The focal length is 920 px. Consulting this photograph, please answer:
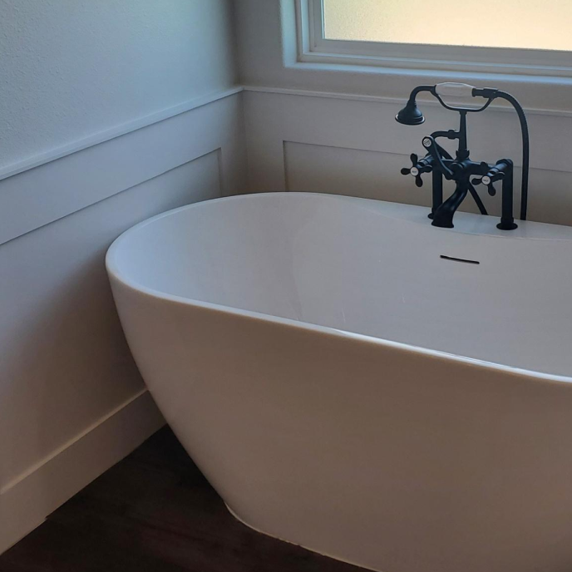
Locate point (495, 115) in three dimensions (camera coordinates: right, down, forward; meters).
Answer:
(0.53, -0.43, 2.28)

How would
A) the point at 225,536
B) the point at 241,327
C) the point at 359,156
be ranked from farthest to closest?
the point at 359,156 > the point at 225,536 > the point at 241,327

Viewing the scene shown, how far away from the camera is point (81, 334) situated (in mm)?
2239

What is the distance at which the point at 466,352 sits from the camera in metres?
2.30

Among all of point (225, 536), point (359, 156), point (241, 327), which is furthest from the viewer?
point (359, 156)

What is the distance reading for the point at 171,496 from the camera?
2.25 metres

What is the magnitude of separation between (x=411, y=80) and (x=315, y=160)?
15.1 inches

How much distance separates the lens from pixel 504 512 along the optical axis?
1.68 meters

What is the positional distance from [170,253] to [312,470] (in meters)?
0.72

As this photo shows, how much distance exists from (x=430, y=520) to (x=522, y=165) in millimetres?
921

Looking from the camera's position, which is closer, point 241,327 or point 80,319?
point 241,327

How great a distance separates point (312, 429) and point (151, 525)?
564 millimetres

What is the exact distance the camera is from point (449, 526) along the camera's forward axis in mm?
1773

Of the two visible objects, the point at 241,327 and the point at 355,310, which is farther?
the point at 355,310

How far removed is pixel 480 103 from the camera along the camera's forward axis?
229 cm

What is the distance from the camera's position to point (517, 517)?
1.67 m

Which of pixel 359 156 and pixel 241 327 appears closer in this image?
pixel 241 327

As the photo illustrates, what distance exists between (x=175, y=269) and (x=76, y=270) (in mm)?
257

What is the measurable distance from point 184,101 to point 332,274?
1.99 ft

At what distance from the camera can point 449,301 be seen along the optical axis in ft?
7.60

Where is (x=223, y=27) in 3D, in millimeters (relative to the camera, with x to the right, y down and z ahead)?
(-174, -722, 2562)

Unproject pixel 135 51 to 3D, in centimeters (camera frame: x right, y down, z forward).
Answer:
(-37, -57, 226)

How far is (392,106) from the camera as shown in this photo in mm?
2410
